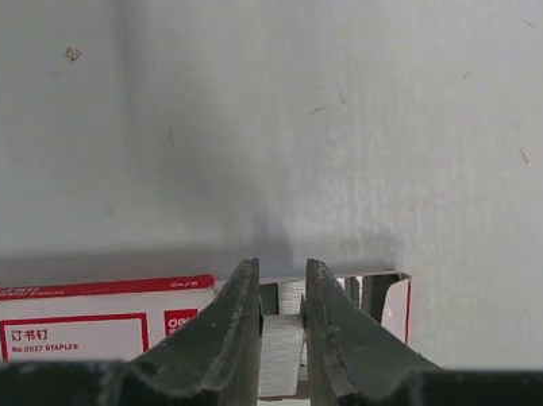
### how far away is the spot at (x=346, y=215) from the camera in this shot
In centimeters, please.
16.6

### what depth is the spot at (x=469, y=197) at
In centimeters, please.
16.9

### Measure the spot at (x=189, y=324) to the spot at (x=469, y=197), straight line. In centimeters, please.
10.9

### Report the depth value at the spot at (x=183, y=182). In centimeters, please.
16.0

